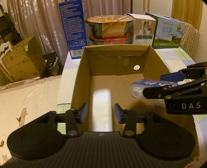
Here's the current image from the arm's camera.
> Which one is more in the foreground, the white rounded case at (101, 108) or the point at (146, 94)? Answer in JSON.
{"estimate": "point at (146, 94)"}
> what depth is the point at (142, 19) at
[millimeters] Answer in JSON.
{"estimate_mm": 354}
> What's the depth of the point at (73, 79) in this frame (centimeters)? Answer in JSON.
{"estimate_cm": 36.6}
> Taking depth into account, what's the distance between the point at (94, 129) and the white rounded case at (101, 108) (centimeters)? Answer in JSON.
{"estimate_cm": 6.3}
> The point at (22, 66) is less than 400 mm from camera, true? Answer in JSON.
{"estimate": false}
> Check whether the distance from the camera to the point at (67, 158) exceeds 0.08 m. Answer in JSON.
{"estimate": false}
